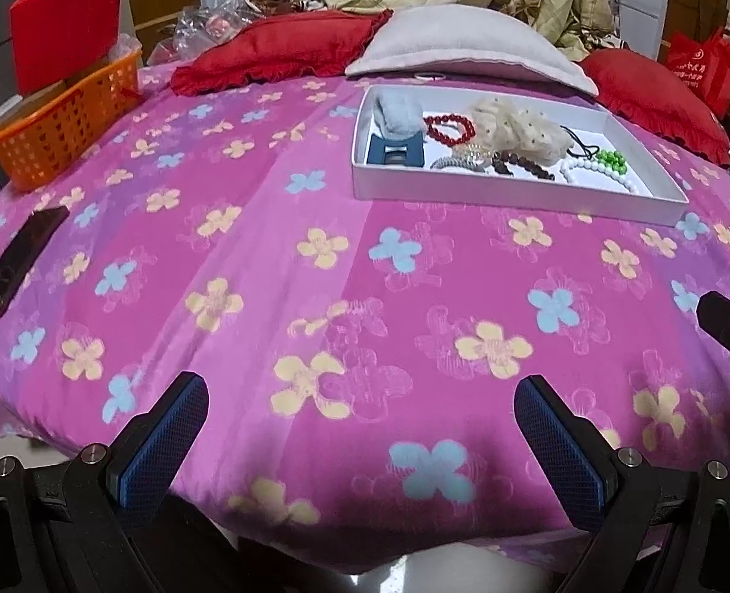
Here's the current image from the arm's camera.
I'd like the distance from the camera to point (359, 334). Use cm. A rough figure will do. Answer: 21
What distance separates point (68, 427) from point (306, 326)? Use cm. A rough figure will do. Answer: 17
What's the camera's distance to point (511, 167)? Use cm. A rough figure will do. Answer: 33
Quick one: point (615, 177) nearer the lens than point (306, 326)? Answer: no
Point (296, 144) and point (68, 427): which of them is farther from the lens? Answer: point (296, 144)
So how far away from us is point (500, 198) in this picture? Use cm. A rough figure will do. Answer: 28
